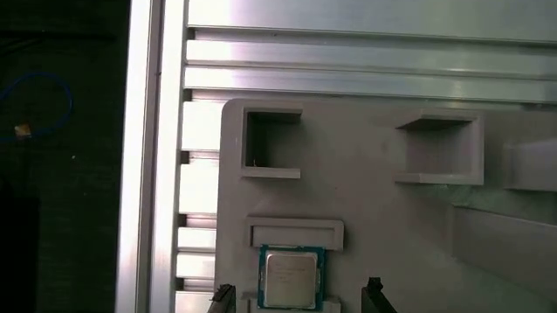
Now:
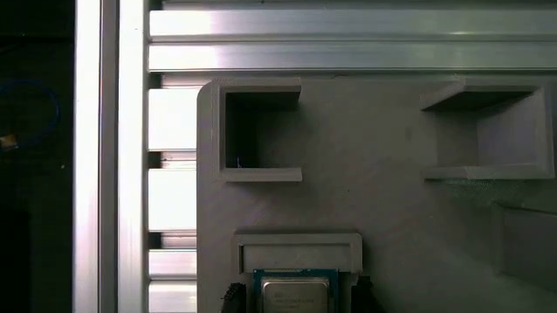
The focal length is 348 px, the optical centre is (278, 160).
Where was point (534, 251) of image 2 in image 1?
[471, 238]
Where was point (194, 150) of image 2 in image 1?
[216, 151]
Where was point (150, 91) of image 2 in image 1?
[184, 103]
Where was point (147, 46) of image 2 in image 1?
[183, 68]
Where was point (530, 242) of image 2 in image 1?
[469, 232]
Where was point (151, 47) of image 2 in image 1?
[187, 68]
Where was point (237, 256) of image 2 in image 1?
[247, 234]
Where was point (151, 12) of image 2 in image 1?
[188, 41]
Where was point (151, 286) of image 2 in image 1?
[179, 256]
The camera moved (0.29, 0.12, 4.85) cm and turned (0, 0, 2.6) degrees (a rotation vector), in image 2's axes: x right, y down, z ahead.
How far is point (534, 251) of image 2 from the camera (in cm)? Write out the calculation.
Match in image 1: (471, 238)
Lens distortion: small
Without the rotation = (471, 238) rotated by (0, 0, -2.6) degrees = (474, 229)
Parallax in x = 474 - 534 = -60 px
Pixels from centre = 474 - 278 = 196 px
Depth = (focal length * move right - pixels from centre * move ahead) / parallax = (348 * 0.29 - 196 * 4.85) / (-60) = (100.92 - 950.6) / (-60) = -849.68 / (-60) = 14.2 cm
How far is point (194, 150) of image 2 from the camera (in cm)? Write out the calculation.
Match in image 1: (216, 151)
Lens distortion: small
Without the rotation = (216, 151) rotated by (0, 0, -2.6) degrees = (216, 154)
Parallax in x = 216 - 194 = 22 px
Pixels from centre = 216 - 278 = -62 px
Depth = (focal length * move right - pixels from centre * move ahead) / parallax = (348 * 0.29 - (-62) * 4.85) / 22 = (100.92 - (-300.7)) / 22 = 401.62 / 22 = 18.3 cm
